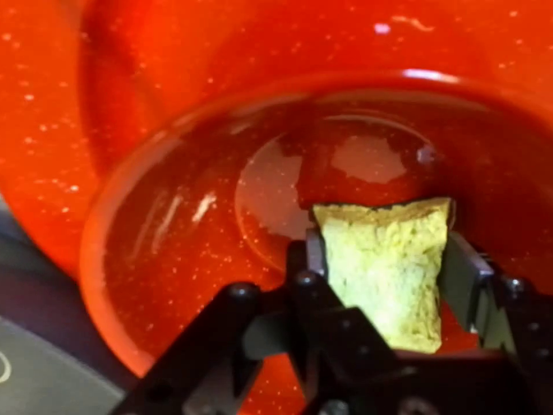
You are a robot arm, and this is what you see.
**Question:** Give me the range from the camera to the sponge at [384, 288].
**Answer:** 6.1 inches

**Question:** Distance of the glossy red plate at [13, 126] from the lens?
**Answer:** 5.8 inches

**Question:** Compare point [238, 324] with point [329, 275]: which one is closer to the camera?
**Answer:** point [238, 324]

**Question:** Depth estimate for point [72, 104], please.
**Answer:** 5.8 inches

**Question:** Point [467, 248] — depth?
**Answer:** 5.7 inches

